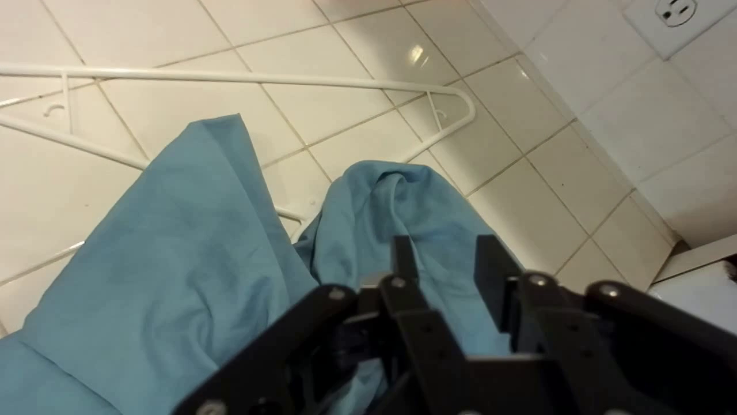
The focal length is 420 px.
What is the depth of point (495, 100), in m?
0.493
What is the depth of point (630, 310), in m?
0.111
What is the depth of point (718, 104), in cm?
44.1
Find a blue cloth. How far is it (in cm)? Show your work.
Pixel: (187, 271)
Edge pixels: (47, 291), (477, 215)
Apparent size = sqrt((477 - 47)^2 + (291 - 215)^2) = 437 px
True size: about 28.2 cm
Depth = focal length * true size / apparent size = 420 * 28.2 / 437 = 27.1 cm
